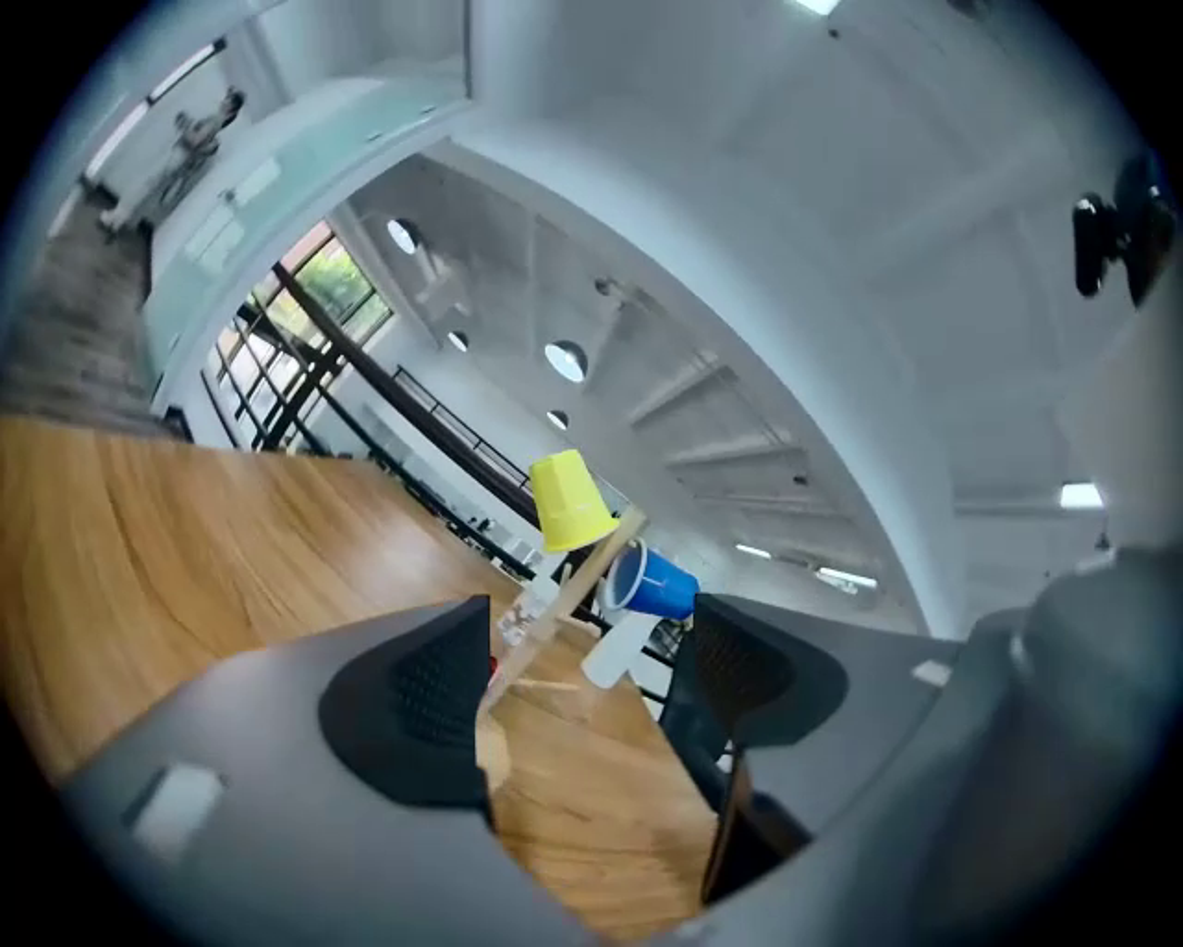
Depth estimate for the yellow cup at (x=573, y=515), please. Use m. Estimated at 0.218 m.
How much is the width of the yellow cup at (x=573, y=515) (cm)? 5.1 cm
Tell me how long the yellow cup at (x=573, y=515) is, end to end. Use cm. 7.6 cm, roughly.
